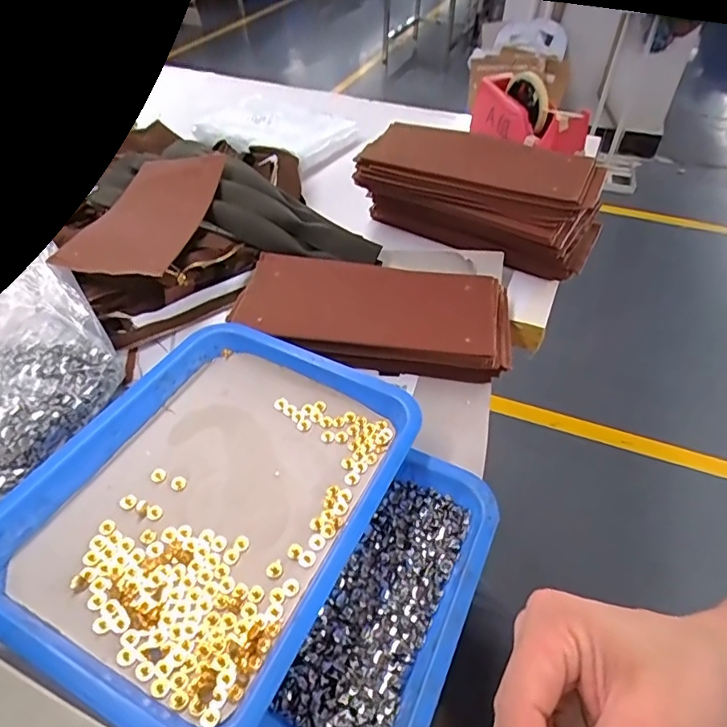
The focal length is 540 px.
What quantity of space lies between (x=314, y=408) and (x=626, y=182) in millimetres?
2265

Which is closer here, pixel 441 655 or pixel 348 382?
pixel 441 655

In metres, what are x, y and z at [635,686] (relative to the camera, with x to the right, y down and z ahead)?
(0.108, 0.128, 0.212)

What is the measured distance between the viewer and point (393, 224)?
2.250ft

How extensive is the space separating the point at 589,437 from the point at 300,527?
111.3 centimetres

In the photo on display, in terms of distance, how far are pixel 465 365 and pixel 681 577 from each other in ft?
3.801

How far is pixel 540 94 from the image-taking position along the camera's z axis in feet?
2.476

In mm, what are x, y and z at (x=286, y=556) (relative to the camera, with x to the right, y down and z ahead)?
(-53, 132, 367)

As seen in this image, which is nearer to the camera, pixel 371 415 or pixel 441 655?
pixel 441 655

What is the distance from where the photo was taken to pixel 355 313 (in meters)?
0.571

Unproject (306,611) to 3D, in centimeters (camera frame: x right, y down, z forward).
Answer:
(-3.4, 15.0, 32.3)

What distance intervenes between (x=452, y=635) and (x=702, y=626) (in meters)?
0.148

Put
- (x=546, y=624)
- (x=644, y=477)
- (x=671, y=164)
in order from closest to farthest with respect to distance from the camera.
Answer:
(x=546, y=624), (x=644, y=477), (x=671, y=164)

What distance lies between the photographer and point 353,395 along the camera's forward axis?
453 mm

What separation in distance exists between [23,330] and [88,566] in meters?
0.243

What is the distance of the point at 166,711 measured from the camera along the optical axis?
11.75 inches

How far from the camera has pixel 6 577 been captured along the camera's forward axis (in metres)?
0.344

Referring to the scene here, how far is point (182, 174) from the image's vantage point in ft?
2.078

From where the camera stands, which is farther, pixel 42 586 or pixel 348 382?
pixel 348 382

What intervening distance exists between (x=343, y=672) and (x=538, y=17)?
2274mm

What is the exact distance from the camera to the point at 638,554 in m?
1.309

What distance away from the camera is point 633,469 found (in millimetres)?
1279

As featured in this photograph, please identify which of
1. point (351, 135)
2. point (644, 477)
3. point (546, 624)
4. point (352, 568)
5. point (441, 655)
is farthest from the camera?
point (644, 477)
